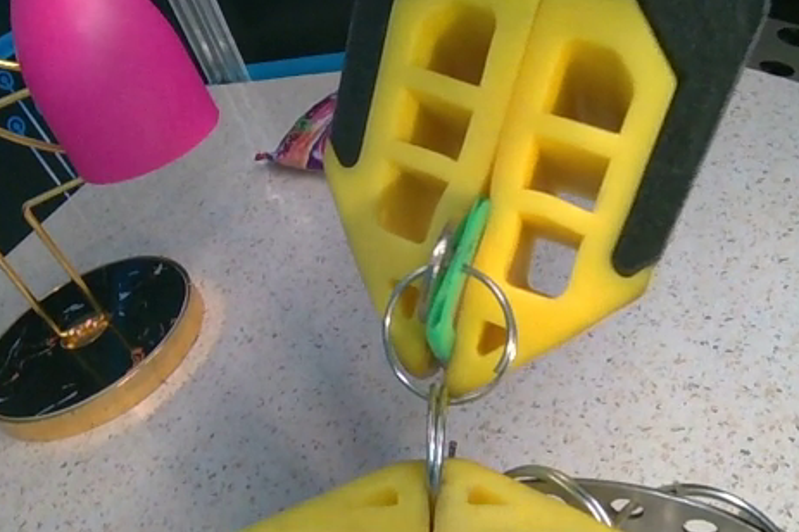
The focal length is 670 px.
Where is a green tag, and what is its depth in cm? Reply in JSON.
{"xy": [451, 282], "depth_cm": 9.5}
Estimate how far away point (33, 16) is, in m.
0.303
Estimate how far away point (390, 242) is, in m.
0.101
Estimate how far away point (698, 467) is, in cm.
29.2
